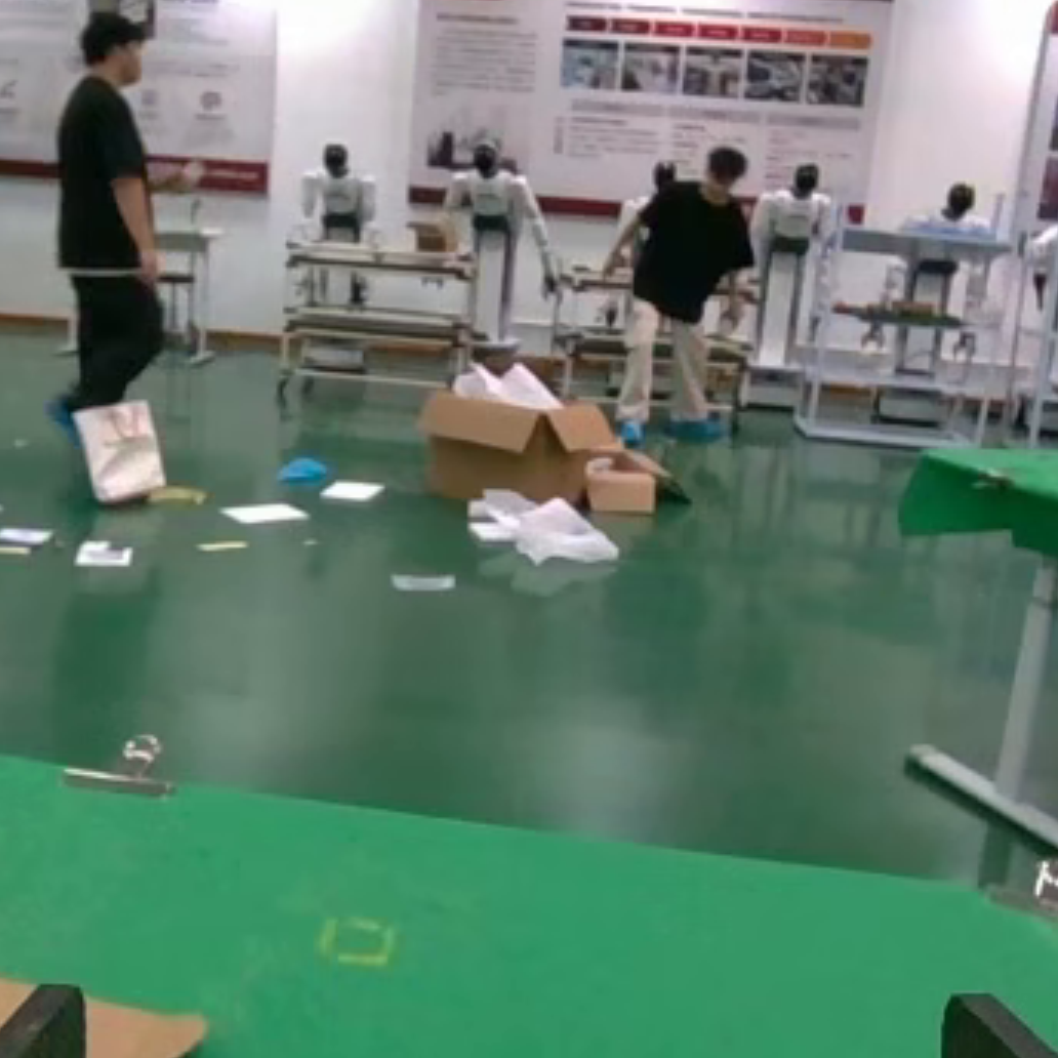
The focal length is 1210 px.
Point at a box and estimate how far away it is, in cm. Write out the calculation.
Pixel: (487, 444)
Edge pixels: (430, 443), (592, 458)
Size in the image = √((592 - 430)² + (458 - 443)²) = 163 px
Physical size ≈ 58.5 cm
Depth = focal length · physical size / size in the image = 1210 · 58.5 / 163 = 434.3 cm
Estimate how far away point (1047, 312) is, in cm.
522.2
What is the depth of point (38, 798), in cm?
78.1
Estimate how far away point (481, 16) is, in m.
6.384
